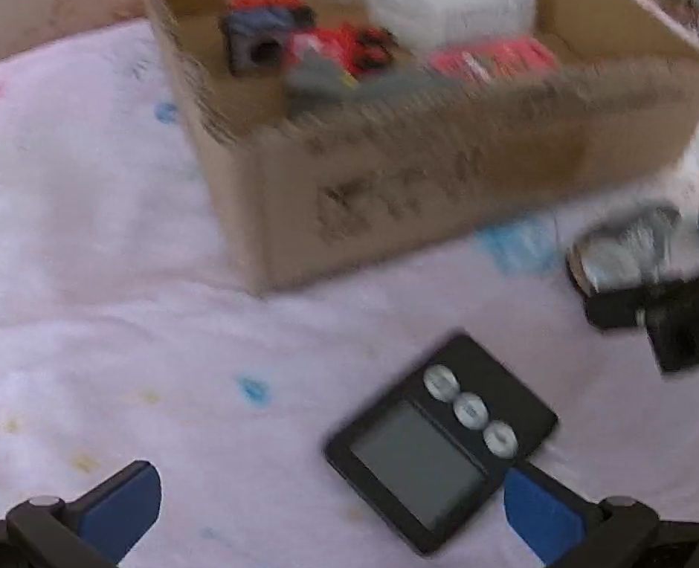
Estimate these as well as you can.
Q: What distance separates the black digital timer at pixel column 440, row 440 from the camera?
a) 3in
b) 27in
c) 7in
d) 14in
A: c
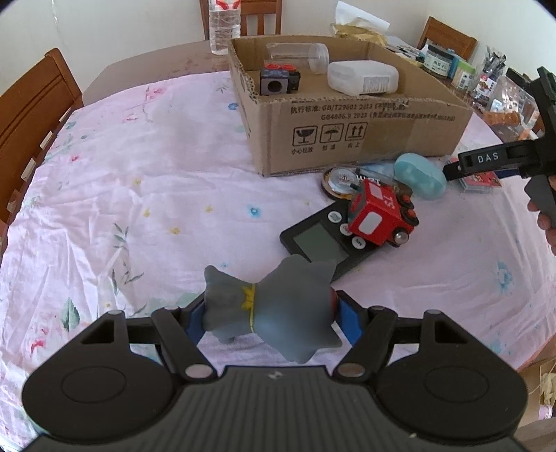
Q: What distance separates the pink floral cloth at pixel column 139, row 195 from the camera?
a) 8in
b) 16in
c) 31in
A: a
